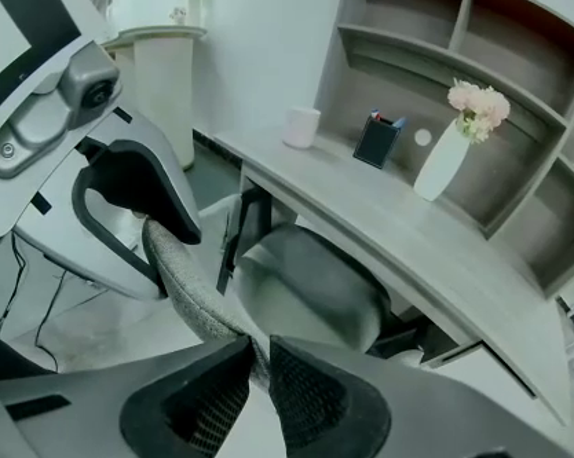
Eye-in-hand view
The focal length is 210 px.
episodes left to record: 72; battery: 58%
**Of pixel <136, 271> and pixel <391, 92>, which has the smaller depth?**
Pixel <136, 271>

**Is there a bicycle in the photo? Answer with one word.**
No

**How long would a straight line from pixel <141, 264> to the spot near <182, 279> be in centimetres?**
2.6 centimetres

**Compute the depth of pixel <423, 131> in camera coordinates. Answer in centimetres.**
54.0 centimetres

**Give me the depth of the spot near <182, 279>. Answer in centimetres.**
10.7 centimetres

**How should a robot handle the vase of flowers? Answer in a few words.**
Gently, keeping it upright.

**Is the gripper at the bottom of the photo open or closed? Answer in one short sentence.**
The gripper is nearly closed, with its fingers close together.

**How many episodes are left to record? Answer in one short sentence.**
There are 72 episodes left to record.

